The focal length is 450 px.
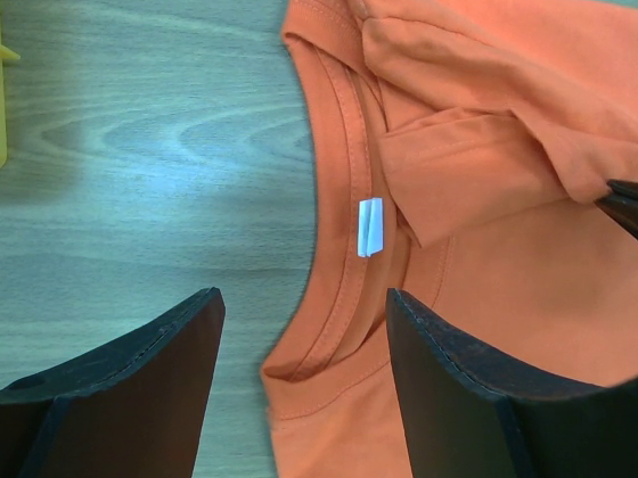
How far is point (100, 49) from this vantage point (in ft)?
0.687

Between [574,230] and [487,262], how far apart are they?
0.055 metres

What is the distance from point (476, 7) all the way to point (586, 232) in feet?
0.447

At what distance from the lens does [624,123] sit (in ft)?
0.781

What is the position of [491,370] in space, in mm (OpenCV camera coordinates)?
(31, 23, 78)

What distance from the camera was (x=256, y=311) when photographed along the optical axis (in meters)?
0.231

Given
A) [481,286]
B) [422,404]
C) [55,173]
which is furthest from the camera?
[481,286]

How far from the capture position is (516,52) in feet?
0.756

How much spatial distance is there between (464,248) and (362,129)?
84 millimetres

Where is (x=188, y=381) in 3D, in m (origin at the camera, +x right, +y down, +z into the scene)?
(-0.034, 0.037, 0.115)

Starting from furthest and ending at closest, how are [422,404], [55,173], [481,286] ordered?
[481,286], [55,173], [422,404]

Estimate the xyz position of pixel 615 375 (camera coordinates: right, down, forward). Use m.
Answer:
(0.178, 0.082, 0.262)

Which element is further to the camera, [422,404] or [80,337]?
[80,337]

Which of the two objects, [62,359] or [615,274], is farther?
[615,274]

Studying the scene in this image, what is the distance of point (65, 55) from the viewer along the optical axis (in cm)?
20.7

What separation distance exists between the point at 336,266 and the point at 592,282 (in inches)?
5.93

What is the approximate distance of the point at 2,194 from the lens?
0.685 feet

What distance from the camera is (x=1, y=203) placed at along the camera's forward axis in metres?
0.209

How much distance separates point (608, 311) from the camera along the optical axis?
0.843ft

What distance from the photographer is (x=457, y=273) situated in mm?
242

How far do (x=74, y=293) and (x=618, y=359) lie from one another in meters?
0.305

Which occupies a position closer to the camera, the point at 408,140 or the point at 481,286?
the point at 408,140

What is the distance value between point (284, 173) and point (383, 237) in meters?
0.060
